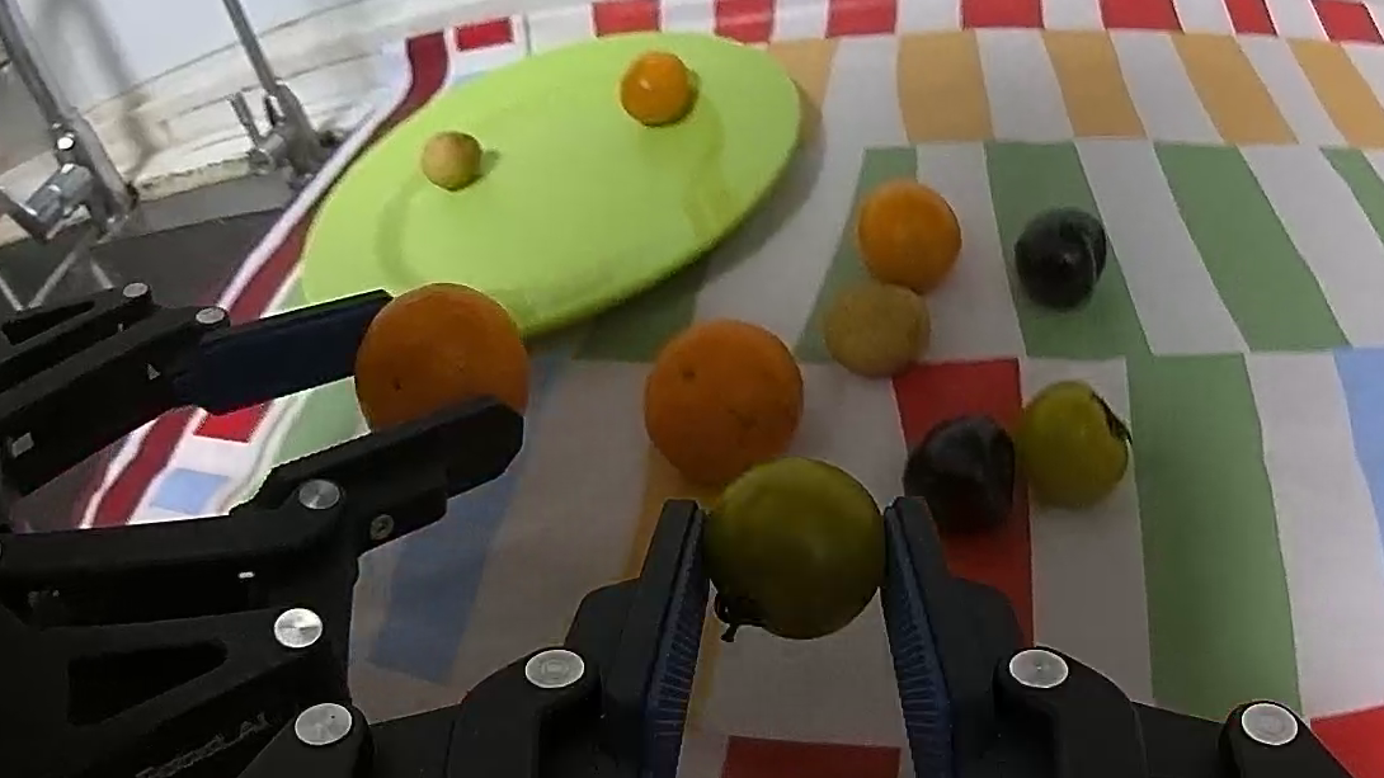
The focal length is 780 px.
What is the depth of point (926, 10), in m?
0.385
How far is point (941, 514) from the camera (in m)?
0.173
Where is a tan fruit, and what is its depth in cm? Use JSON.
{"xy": [878, 328], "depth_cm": 20.9}
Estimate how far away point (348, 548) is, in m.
0.100
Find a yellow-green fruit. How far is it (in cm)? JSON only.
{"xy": [1071, 441], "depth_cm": 16.9}
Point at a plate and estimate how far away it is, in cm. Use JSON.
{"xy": [579, 213], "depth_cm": 29.4}
